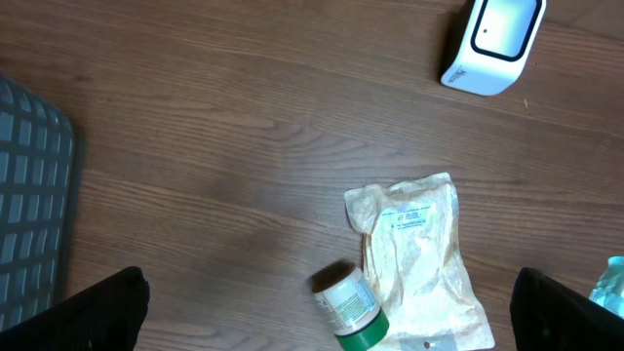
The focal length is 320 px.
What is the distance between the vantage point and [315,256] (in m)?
0.426

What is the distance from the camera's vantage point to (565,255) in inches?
17.93

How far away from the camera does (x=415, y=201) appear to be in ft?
1.358

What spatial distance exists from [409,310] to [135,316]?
1.270ft

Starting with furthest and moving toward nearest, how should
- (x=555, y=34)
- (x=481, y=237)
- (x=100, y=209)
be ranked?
1. (x=555, y=34)
2. (x=481, y=237)
3. (x=100, y=209)

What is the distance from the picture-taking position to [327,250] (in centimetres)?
42.8

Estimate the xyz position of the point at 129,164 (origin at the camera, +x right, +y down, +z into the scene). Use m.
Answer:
(-0.245, -0.016, 0.417)

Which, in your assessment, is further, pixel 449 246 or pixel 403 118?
pixel 403 118

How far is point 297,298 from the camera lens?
41.9 centimetres

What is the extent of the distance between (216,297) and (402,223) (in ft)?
0.849

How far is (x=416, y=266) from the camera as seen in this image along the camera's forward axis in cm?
40.9

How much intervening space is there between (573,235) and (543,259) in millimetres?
61

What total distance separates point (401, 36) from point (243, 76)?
23.8cm

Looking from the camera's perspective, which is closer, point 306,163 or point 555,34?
point 306,163

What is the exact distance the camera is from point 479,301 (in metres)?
0.438

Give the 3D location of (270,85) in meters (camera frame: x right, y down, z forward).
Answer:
(-0.061, -0.127, 0.442)

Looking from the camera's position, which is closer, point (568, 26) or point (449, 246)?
point (449, 246)

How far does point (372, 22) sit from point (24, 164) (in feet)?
1.493

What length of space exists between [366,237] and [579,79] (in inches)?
16.37

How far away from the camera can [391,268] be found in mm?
411

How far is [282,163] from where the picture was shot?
17.07 inches

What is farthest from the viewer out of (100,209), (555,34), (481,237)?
(555,34)

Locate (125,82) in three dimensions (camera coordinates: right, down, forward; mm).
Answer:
(-256, -128, 426)
